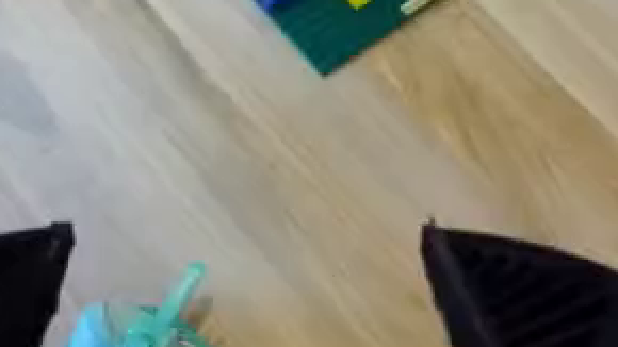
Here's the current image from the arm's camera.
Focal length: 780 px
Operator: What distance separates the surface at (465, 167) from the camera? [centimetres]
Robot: 48.7 cm, roughly.
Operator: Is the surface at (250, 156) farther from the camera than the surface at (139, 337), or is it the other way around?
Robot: That's the surface at (250, 156).
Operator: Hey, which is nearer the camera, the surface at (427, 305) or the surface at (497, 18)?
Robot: The surface at (427, 305) is nearer.
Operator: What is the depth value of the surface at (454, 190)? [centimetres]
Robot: I'd estimate 47.9 cm.
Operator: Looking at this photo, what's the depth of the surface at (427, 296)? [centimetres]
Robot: About 44.9 cm from the camera.
